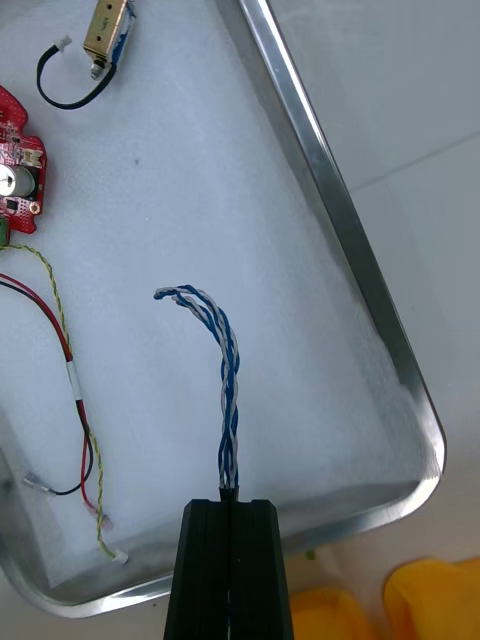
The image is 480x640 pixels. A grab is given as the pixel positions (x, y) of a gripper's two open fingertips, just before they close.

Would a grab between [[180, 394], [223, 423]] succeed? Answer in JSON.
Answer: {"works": false, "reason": "finger_hits_object"}

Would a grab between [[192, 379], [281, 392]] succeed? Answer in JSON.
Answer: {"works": false, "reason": "misses"}

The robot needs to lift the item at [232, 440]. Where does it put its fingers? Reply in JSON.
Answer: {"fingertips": [[209, 425], [256, 428]]}

